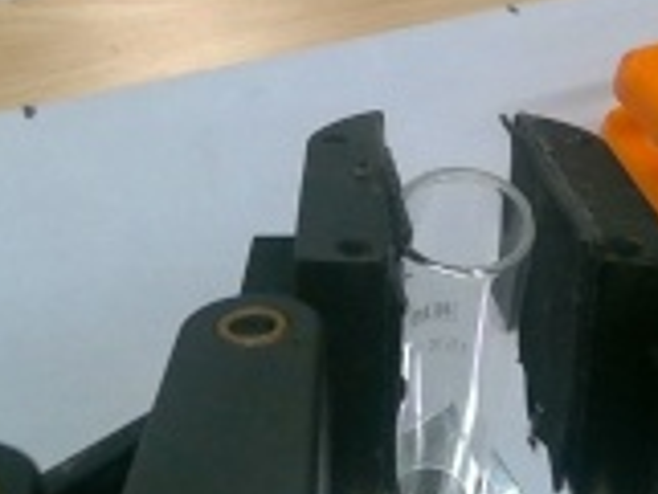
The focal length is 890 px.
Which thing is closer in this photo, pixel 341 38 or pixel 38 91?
pixel 38 91

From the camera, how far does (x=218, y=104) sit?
0.32 m

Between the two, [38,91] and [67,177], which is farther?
[38,91]

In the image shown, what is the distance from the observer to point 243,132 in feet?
1.00

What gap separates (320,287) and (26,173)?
22.8cm

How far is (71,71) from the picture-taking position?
0.35 meters

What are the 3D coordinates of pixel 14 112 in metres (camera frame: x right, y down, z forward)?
(-0.107, -0.046, 0.304)

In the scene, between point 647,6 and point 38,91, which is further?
point 647,6

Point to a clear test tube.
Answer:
(447, 344)

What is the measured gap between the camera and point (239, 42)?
0.37 m

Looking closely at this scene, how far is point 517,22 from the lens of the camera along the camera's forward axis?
0.36 metres

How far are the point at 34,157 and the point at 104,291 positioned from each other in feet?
0.21

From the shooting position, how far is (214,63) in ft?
1.19

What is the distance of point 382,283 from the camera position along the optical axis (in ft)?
0.26

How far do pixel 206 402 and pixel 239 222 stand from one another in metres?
0.21

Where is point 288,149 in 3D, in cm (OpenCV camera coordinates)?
(-1.4, -3.4, 30.3)

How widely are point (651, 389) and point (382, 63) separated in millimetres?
272

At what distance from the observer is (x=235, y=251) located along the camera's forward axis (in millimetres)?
271
